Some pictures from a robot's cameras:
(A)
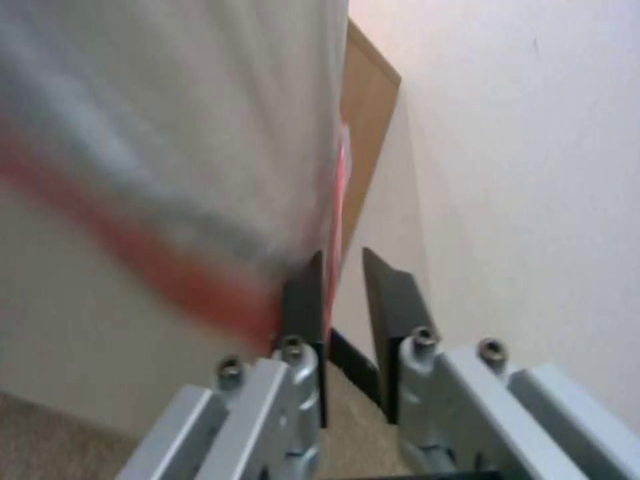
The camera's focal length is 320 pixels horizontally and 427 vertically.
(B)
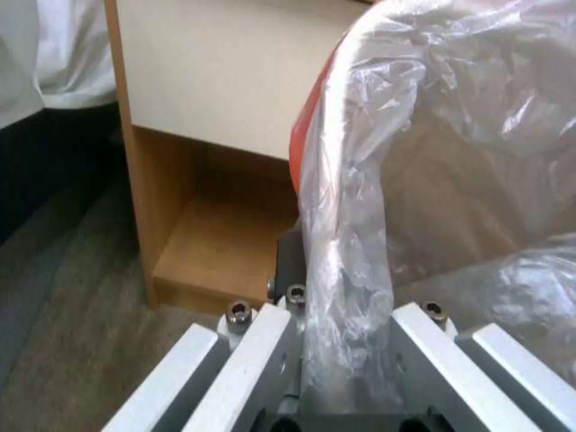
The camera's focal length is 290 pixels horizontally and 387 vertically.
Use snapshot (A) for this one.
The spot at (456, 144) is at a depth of 0.541 meters.
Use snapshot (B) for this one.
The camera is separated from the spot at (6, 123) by 0.235 meters.
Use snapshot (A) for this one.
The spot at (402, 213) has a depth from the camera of 0.593 meters.
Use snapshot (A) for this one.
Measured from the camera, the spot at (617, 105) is 0.440 meters away.
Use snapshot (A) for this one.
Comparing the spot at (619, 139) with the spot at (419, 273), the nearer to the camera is the spot at (619, 139).
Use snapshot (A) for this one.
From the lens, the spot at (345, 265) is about 0.660 meters away.
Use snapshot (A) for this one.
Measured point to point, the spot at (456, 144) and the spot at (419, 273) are 0.178 meters apart.
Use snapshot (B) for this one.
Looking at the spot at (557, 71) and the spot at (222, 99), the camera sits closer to the spot at (557, 71).
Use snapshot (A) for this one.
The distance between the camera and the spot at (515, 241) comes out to 0.510 meters.
